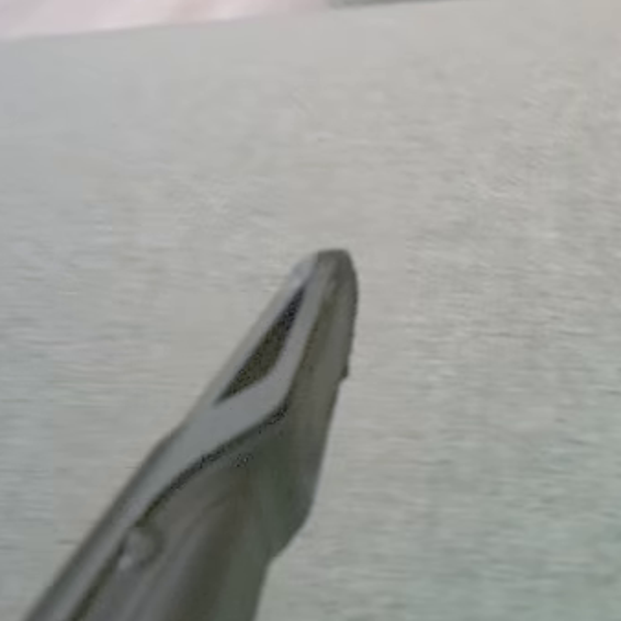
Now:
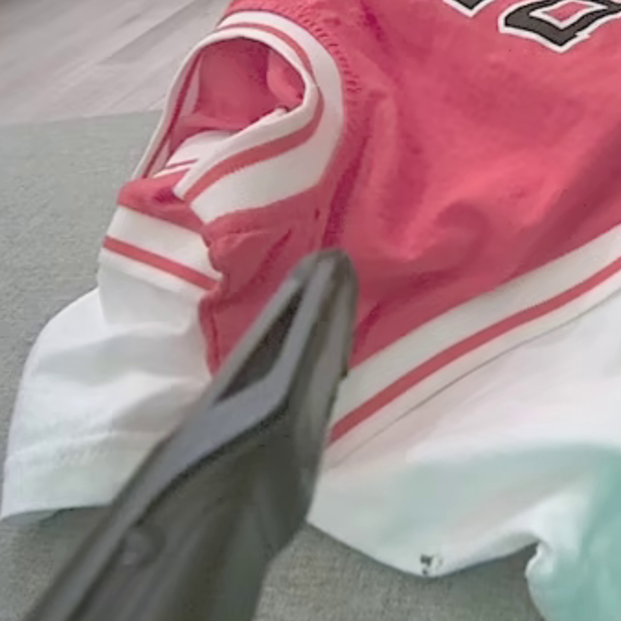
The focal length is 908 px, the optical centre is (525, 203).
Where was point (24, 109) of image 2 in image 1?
out of view
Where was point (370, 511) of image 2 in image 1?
out of view
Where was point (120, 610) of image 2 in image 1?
on the gripper
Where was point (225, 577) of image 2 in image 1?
on the gripper
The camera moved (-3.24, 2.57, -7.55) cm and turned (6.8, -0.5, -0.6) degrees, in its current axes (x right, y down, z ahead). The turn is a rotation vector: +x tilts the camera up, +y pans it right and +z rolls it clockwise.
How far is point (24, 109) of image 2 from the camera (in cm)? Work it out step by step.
Match in image 1: out of view, so can't triangulate
Depth ≈ 167.5 cm
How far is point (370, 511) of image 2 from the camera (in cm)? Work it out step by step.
Match in image 1: out of view, so can't triangulate
Depth ≈ 20.5 cm
